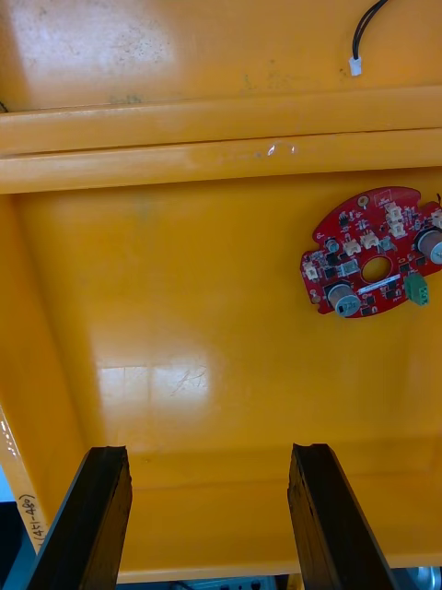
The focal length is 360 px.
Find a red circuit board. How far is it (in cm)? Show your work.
Pixel: (356, 218)
Endpoints: (307, 252), (419, 252)
Span in pixels = 419 − 307 = 112 px
Actual span ≈ 7.2 cm
Depth = focal length × actual span ÷ span in pixels = 360 × 7.2 ÷ 112 = 23.1 cm
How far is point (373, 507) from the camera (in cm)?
29.9
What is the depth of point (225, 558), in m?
0.279
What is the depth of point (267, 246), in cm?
23.5
